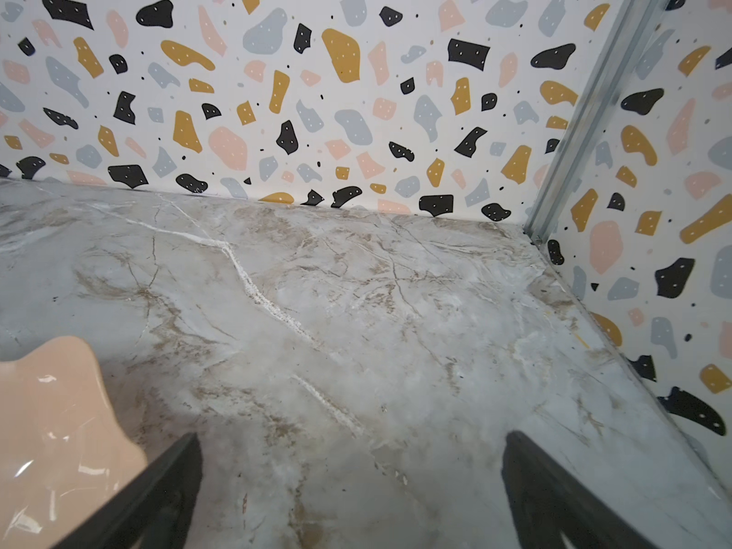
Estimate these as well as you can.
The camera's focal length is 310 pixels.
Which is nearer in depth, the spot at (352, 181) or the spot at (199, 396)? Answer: the spot at (199, 396)
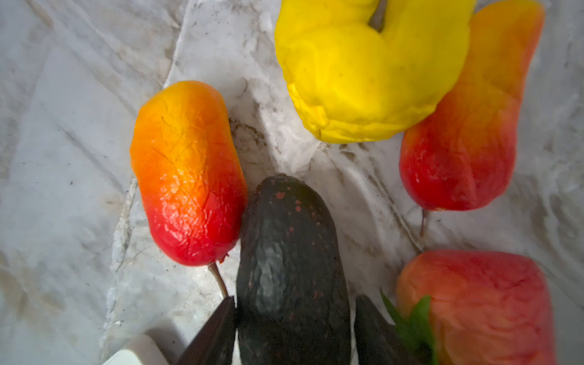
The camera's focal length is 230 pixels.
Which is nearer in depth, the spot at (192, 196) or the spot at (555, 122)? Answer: the spot at (192, 196)
